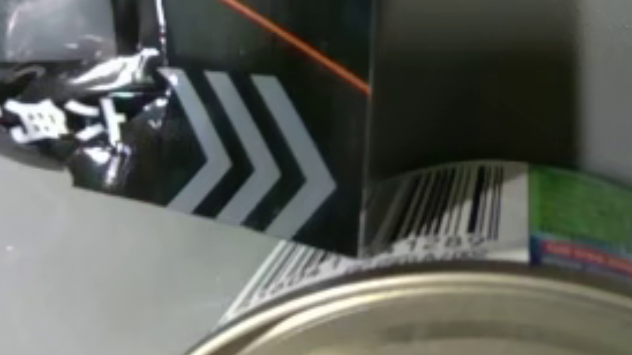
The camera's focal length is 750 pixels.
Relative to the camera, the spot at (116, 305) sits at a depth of 10.8 centimetres.
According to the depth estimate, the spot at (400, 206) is 7.7 centimetres from the camera.
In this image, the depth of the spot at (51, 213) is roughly 10.6 centimetres.
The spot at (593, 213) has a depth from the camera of 7.3 centimetres.
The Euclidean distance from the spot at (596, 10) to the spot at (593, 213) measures 2.3 centimetres.
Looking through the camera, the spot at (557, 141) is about 8.5 centimetres away.
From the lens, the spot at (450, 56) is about 8.5 centimetres away.
